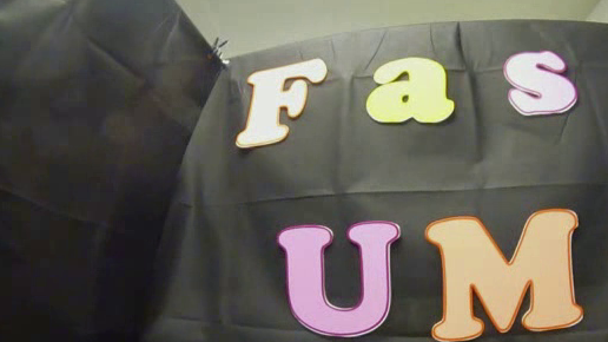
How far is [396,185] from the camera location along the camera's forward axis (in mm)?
835

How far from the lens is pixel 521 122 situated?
77.6 centimetres

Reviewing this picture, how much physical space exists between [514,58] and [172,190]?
40.94 inches

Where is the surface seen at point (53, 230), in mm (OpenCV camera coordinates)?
(-477, 96, 579)

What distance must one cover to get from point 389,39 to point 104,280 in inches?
41.94

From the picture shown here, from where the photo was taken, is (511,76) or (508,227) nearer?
(508,227)

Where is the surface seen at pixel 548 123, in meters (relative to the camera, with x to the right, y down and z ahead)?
(0.564, -0.155, 0.743)

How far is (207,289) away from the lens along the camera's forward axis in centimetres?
91.9

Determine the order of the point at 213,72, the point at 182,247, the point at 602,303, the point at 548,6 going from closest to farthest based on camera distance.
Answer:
1. the point at 602,303
2. the point at 182,247
3. the point at 213,72
4. the point at 548,6

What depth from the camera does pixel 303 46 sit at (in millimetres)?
1213

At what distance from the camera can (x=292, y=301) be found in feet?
2.650

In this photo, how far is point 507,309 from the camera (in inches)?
23.62

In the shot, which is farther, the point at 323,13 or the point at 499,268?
the point at 323,13

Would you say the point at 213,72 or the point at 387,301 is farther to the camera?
the point at 213,72

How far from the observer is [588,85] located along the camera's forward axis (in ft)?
2.388

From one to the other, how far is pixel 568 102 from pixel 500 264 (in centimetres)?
49.9

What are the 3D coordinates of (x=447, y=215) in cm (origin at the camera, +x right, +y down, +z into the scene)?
(30.4, 10.2, 74.7)

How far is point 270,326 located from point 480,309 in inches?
18.84

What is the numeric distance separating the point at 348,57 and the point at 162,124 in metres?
0.584

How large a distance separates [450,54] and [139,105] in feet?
2.728

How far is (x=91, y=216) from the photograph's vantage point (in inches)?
27.49

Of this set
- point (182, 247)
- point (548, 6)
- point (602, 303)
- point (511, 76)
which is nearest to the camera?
point (602, 303)

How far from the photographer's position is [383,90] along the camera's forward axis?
0.984 meters
